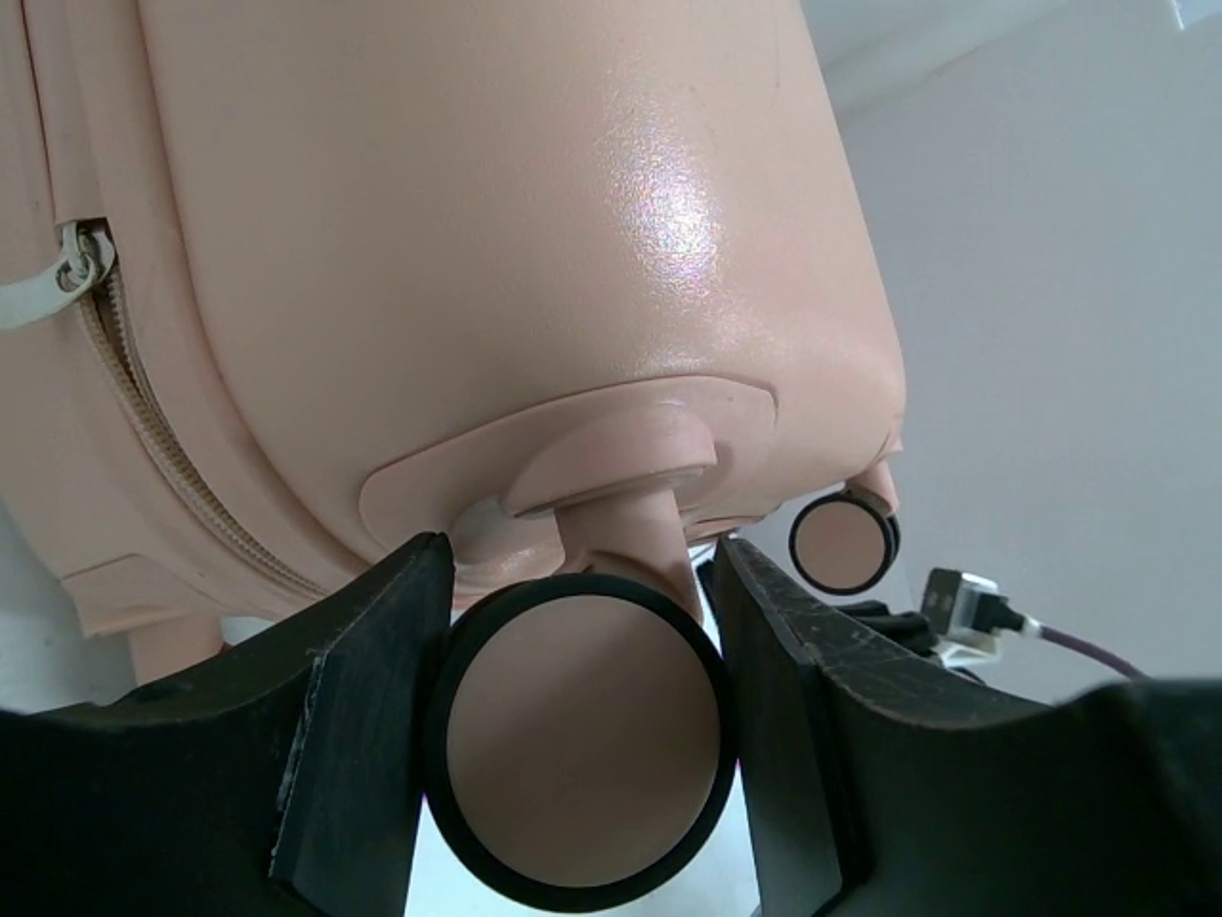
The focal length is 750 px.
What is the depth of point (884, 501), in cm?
41.0
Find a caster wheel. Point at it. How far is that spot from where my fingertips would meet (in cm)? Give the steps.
Where the fingertips would meet: at (587, 550), depth ≈ 14.9 cm
Caster wheel: at (579, 726), depth ≈ 12.3 cm
Ahead = object depth − fingertip depth = 12.3 − 14.9 = -2.6 cm
Right of the fingertips ≈ 0.0 cm
Down from the fingertips ≈ 2.6 cm
Straight-line distance = √(ahead² + right² + down²) = √((-2.6)² + 0.0² + 2.6²) = 3.7 cm
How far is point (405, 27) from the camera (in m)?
0.143
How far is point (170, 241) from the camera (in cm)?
15.3
